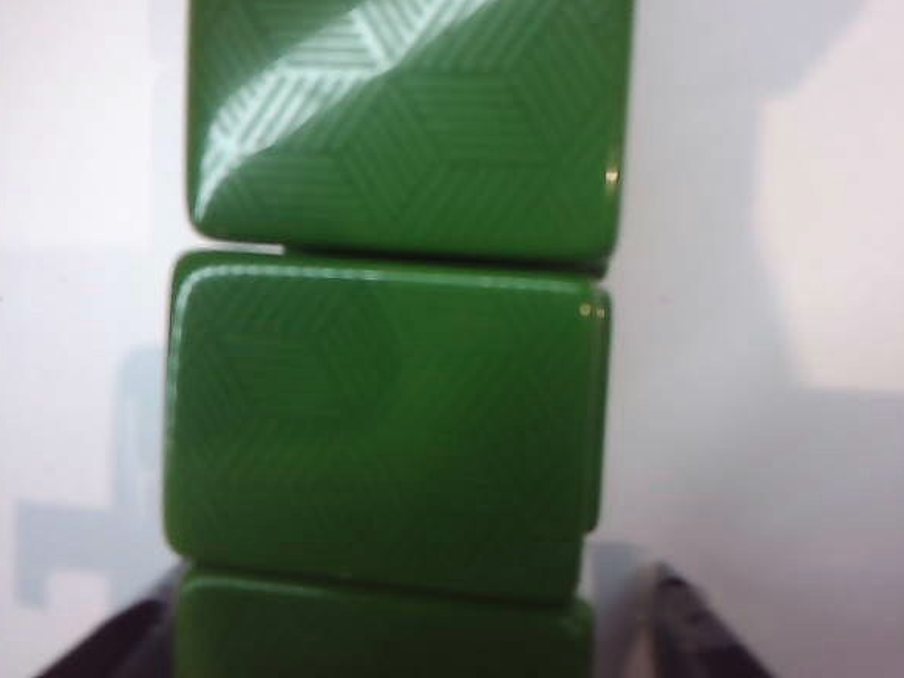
From the end effector fingertips to the end tile at pixel (385, 637) it is 1 in.
